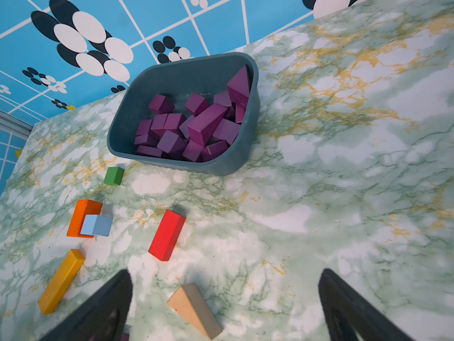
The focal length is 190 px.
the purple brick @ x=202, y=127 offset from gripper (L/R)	1 inch left.
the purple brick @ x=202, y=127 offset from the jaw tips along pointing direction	8 inches.
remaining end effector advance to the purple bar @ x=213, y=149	7 inches.
